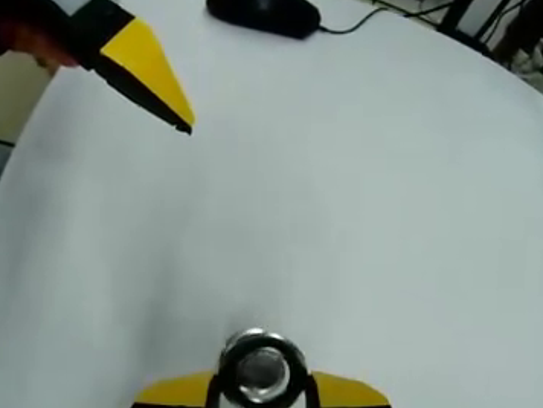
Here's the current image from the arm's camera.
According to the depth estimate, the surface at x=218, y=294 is 190 millimetres from the camera.
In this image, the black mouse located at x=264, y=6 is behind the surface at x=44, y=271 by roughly 86 millimetres.
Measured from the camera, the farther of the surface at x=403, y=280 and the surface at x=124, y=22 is the surface at x=403, y=280.
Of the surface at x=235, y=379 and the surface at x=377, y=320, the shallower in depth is the surface at x=235, y=379.
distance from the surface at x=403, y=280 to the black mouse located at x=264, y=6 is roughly 261 millimetres
